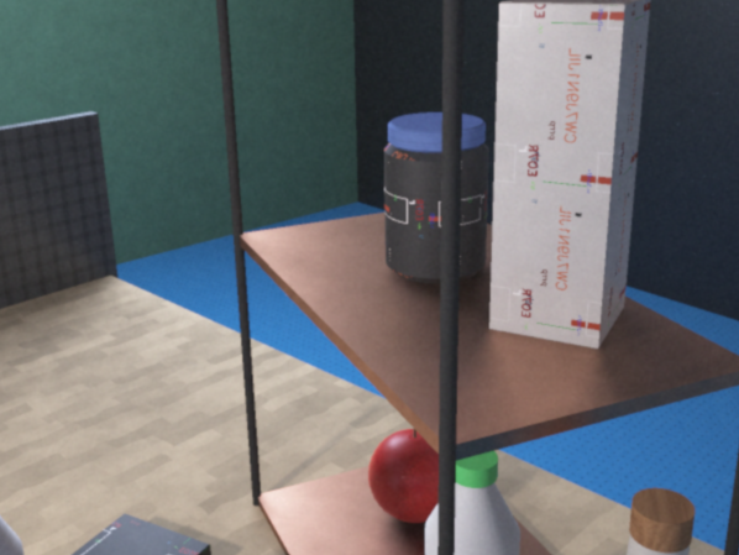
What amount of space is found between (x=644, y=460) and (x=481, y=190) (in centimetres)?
202.6

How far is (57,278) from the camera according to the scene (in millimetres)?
1355

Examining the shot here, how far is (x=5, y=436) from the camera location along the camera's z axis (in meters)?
0.97

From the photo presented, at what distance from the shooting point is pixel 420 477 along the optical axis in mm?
764

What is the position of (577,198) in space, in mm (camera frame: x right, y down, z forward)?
(118, -45, 512)

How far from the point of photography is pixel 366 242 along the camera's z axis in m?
0.73

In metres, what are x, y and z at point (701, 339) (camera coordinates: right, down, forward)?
(0.201, 0.037, 0.548)

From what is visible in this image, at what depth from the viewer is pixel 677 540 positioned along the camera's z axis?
1.453 ft

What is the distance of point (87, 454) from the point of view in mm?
934

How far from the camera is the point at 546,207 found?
1.712ft

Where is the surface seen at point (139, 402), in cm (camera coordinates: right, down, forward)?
(-26.5, 14.3, 103.5)

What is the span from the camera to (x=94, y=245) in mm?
1387

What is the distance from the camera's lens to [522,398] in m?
0.48
